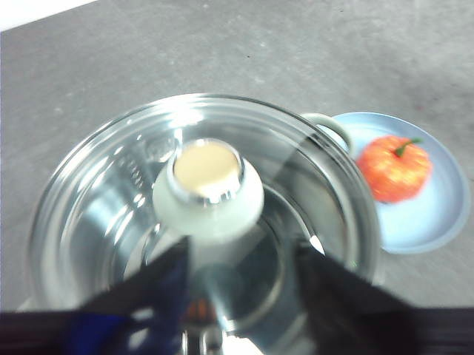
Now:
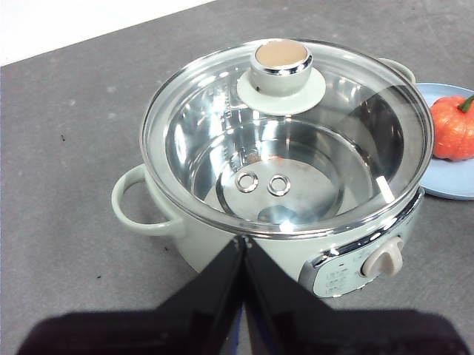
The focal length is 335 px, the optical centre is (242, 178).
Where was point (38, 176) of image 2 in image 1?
out of view
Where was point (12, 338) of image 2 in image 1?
out of view
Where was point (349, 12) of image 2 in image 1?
[276, 14]
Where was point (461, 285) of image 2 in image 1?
hidden
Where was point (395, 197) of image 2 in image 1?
hidden
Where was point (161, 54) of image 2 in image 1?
[59, 69]
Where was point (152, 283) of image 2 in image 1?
out of view
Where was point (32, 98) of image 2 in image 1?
out of view
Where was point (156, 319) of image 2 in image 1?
on the gripper
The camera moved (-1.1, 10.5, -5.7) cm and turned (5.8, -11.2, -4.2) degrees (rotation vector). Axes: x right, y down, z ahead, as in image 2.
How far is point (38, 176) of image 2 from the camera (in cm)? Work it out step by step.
In image 1: out of view, so can't triangulate
Estimated depth ≈ 46.2 cm
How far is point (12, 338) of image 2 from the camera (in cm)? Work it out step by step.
In image 1: out of view, so can't triangulate
Estimated depth ≈ 32.8 cm
